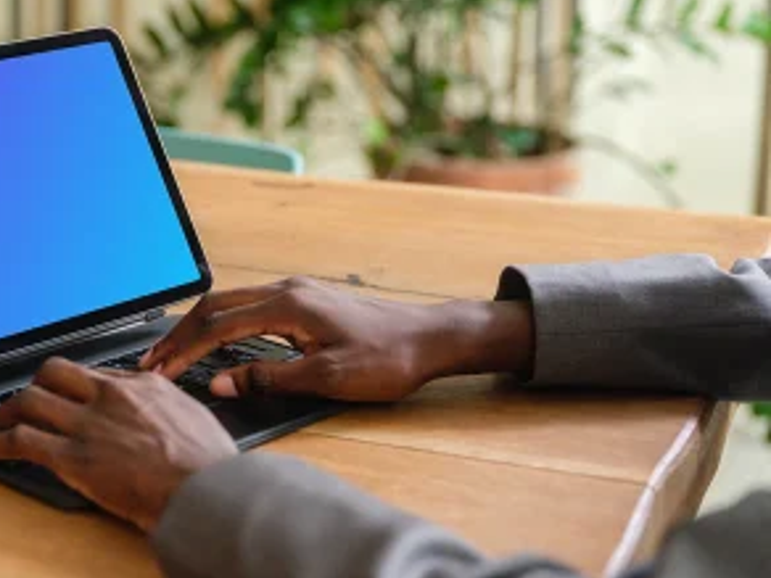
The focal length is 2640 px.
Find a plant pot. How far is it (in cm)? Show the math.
Location: (500, 172)
Opposite edges: (402, 172), (579, 172)
Apparent size = 579 - 402 = 177 px
Physical size ~ 25.4 cm
Depth = focal length * physical size / apparent size = 2640 * 25.4 / 177 = 378.8 cm
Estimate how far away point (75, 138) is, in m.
1.776
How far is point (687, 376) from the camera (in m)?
1.682
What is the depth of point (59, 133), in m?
1.770
